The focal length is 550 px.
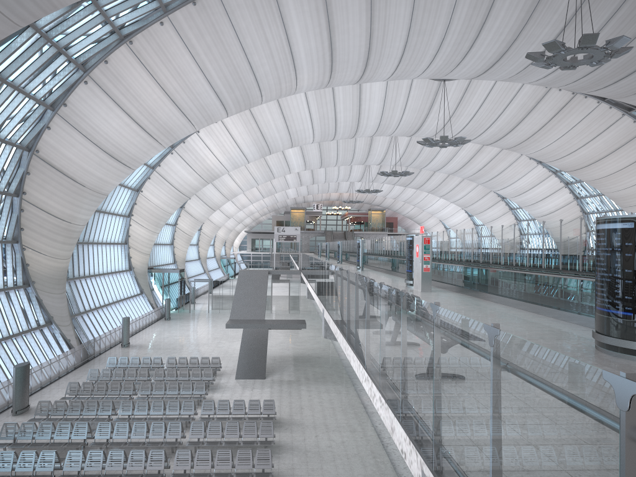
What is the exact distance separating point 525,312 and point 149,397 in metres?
15.4

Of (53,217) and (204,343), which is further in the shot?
(204,343)

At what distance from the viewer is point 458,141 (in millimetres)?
40082

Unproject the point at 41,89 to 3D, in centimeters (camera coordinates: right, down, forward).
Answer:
(-1155, -624, 2300)

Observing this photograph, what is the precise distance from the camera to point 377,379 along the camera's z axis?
5505 millimetres

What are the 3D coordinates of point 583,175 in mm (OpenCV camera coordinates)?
(24891, -5910, 51635)

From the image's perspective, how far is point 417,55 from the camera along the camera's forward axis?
29.8 meters

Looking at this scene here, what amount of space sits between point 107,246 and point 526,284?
116ft

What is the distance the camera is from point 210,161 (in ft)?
150

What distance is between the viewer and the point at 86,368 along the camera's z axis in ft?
92.6

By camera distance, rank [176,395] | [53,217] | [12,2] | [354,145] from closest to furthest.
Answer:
[12,2]
[176,395]
[53,217]
[354,145]

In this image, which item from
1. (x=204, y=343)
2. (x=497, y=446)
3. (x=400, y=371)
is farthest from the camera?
(x=204, y=343)

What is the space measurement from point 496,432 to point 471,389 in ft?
1.13

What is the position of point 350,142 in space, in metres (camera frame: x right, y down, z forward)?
(3.70, -10.88, 62.45)

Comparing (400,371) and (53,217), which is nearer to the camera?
(400,371)

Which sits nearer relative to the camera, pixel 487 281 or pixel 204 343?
pixel 487 281

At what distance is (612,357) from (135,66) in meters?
23.4

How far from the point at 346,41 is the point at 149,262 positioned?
111ft

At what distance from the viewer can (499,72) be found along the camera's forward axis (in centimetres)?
3287

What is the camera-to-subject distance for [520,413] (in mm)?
2193

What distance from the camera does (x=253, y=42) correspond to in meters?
26.0

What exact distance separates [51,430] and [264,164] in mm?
48630

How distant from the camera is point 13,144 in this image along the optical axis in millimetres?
23852
